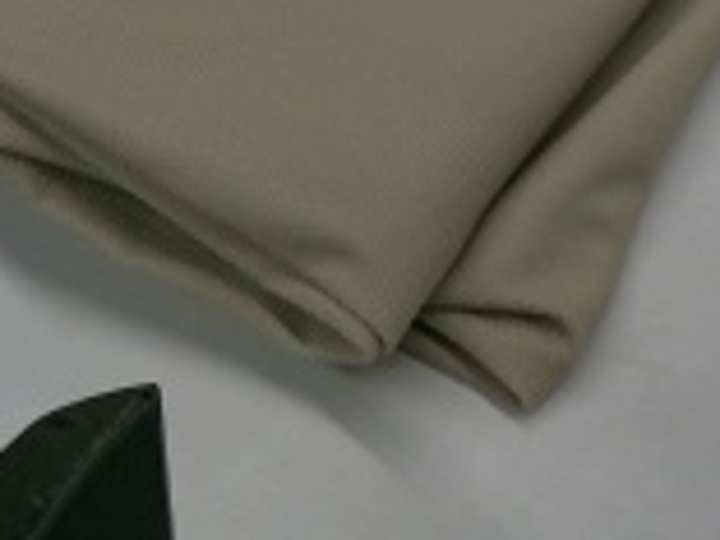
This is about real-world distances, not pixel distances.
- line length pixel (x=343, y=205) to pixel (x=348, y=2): 2.1 inches
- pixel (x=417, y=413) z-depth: 6.1 inches
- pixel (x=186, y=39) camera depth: 7.3 inches
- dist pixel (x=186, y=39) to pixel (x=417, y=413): 3.1 inches
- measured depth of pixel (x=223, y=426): 6.2 inches
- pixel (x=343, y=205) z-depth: 6.2 inches
